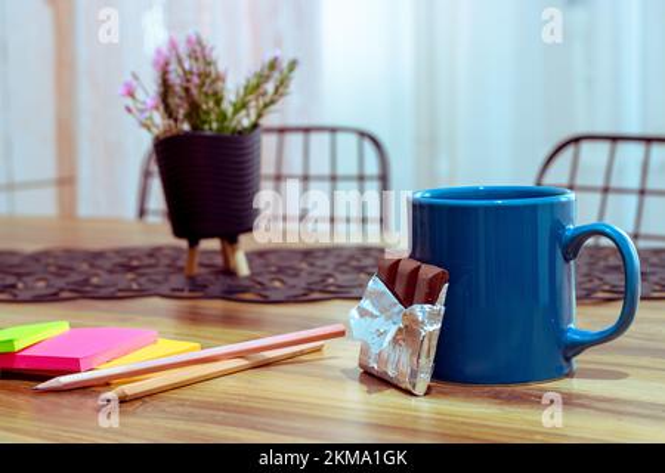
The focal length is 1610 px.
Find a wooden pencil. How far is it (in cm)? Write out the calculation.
Pixel: (191, 359)
Opposite edges: (37, 389), (345, 330)
Size in pixels = √((345 - 37)² + (389 - 330)²) = 314 px
Real size ≈ 17.2 cm
Depth = focal length · real size / size in pixels = 1610 · 17.2 / 314 = 88.2 cm
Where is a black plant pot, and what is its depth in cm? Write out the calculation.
Pixel: (210, 182)
Opposite edges: (207, 133), (213, 237)
Size in pixels = √((213 - 207)² + (237 - 133)²) = 104 px
Real size ≈ 7.9 cm
Depth = focal length · real size / size in pixels = 1610 · 7.9 / 104 = 122.3 cm
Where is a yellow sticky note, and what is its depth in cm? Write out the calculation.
Pixel: (154, 352)
Opposite edges: (96, 368), (198, 343)
Size in pixels = √((198 - 96)² + (368 - 343)²) = 105 px
Real size ≈ 6.1 cm
Depth = focal length · real size / size in pixels = 1610 · 6.1 / 105 = 93.5 cm
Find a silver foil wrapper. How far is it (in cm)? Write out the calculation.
Pixel: (396, 337)
Opposite edges: (370, 280), (426, 390)
Size in pixels = √((426 - 370)² + (390 - 280)²) = 123 px
Real size ≈ 6.6 cm
Depth = focal length · real size / size in pixels = 1610 · 6.6 / 123 = 86.4 cm
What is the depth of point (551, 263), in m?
0.860
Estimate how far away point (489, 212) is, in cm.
85.0
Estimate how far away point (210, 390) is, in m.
0.870
